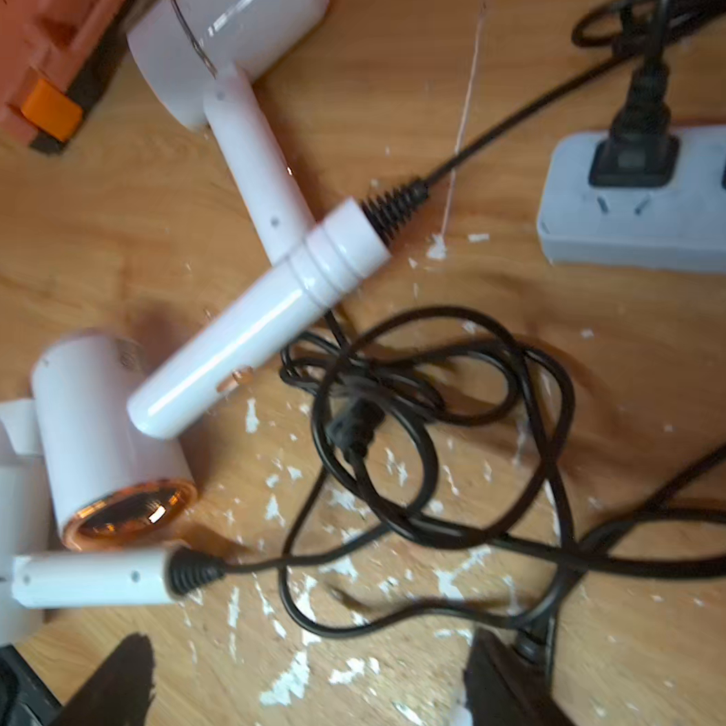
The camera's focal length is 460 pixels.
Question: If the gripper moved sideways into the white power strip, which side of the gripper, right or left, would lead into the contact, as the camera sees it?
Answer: right

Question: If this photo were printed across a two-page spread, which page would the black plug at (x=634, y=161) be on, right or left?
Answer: right

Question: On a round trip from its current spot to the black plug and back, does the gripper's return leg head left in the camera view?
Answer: yes

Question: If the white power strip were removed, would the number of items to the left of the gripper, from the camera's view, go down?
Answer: no

